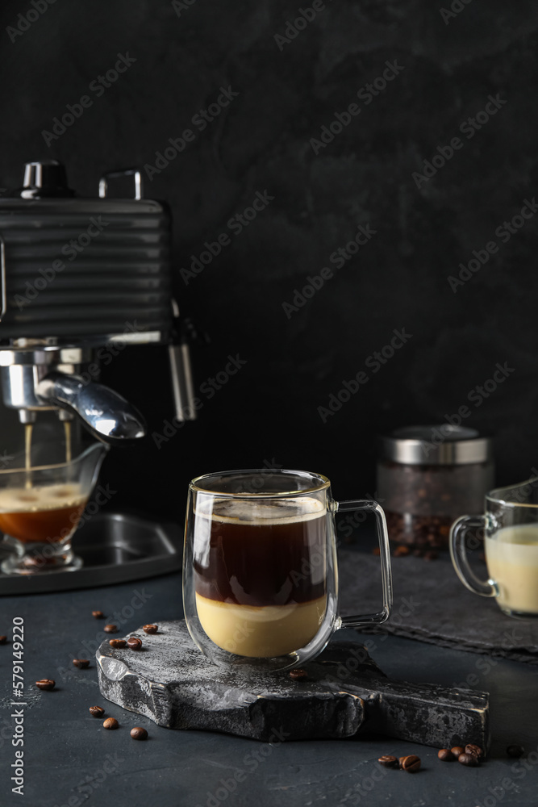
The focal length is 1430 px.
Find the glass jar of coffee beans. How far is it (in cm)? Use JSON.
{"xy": [431, 482], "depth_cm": 110.0}
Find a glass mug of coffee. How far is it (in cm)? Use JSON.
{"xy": [267, 567], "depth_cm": 75.6}
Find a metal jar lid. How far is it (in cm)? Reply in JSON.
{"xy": [435, 445], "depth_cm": 109.4}
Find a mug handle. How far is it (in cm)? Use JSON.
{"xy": [384, 563], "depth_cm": 79.8}
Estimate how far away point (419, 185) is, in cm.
121.1
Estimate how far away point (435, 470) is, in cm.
110.0
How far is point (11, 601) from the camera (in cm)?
97.2
